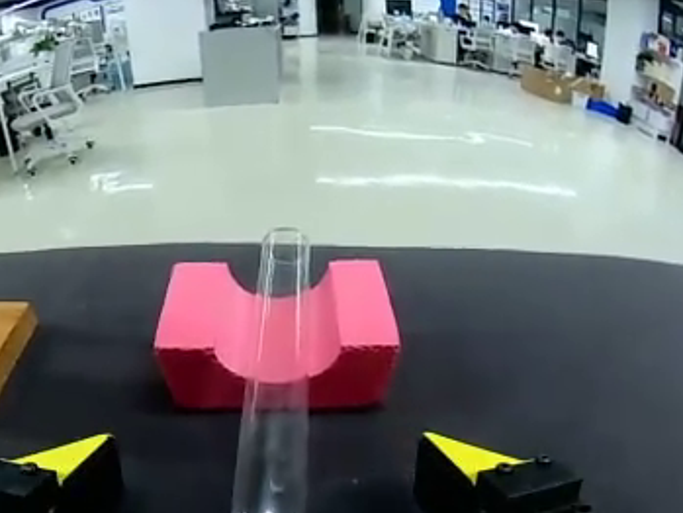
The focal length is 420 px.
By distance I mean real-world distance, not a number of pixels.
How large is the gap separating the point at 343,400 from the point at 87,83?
5.332m

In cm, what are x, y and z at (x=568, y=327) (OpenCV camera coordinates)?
(12.3, 3.5, 19.6)

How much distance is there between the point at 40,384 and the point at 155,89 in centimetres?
499.3

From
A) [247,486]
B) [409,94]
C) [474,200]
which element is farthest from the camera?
[409,94]

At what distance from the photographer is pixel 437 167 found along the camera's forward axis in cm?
253.7

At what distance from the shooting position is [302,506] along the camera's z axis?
4.32 inches

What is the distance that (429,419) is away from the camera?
146 millimetres

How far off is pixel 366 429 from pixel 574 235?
7.416 feet

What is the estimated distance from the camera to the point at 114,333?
0.168 metres

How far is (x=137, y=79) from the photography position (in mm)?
4144

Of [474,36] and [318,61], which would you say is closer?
[318,61]

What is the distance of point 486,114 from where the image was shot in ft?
11.953

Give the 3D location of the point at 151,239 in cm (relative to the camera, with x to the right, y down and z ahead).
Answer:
(-82.3, -8.4, 167.8)

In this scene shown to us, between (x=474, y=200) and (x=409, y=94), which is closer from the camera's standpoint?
(x=474, y=200)

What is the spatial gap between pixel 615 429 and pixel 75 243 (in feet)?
6.593

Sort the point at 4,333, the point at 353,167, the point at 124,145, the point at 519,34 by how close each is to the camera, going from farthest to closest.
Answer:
the point at 519,34 > the point at 124,145 > the point at 353,167 > the point at 4,333

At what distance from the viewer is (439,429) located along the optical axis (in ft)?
0.468

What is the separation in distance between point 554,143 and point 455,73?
2372 millimetres

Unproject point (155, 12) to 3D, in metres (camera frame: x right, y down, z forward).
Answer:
(-1.967, -2.854, 3.776)

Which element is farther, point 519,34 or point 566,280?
point 519,34

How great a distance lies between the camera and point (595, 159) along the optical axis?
3.178 meters

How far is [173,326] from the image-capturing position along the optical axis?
126 mm

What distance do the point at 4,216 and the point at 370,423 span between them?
2617 mm
